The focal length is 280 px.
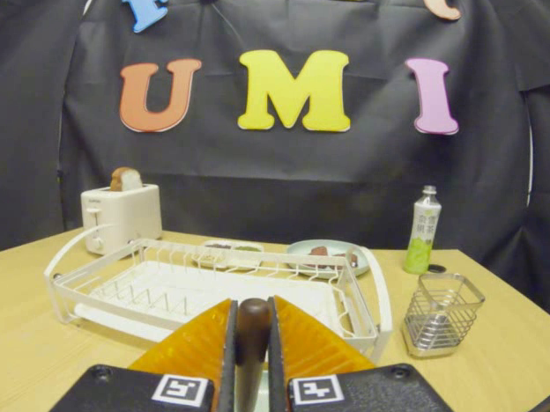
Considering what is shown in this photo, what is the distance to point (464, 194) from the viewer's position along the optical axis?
0.794 metres

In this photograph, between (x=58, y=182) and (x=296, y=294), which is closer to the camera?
(x=296, y=294)

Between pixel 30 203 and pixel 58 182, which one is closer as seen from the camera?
pixel 30 203

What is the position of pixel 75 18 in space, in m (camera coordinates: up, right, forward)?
(0.955, -0.877, 0.728)

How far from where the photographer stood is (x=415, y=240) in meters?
0.562

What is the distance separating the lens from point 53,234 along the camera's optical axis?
0.896m

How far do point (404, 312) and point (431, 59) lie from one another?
0.923 m

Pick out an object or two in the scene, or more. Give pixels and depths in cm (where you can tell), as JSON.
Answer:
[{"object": "white wire dish rack", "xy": [123, 288]}, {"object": "green bottle", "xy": [424, 230], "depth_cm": 54.4}, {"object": "metal mesh basket", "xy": [442, 312]}, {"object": "white toaster", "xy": [121, 216], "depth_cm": 53.4}, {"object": "spoon", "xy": [252, 341]}]

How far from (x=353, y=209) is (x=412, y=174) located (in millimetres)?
234

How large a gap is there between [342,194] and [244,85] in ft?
1.645

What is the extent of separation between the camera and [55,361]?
194 mm

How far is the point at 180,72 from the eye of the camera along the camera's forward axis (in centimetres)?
83.2

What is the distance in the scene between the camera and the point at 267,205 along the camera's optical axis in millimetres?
866

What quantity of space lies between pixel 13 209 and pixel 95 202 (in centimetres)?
57.4

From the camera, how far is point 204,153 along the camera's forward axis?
863 mm

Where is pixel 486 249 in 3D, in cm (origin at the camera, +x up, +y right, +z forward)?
(-19.3, 76.5, 79.8)

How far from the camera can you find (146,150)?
2.863 ft
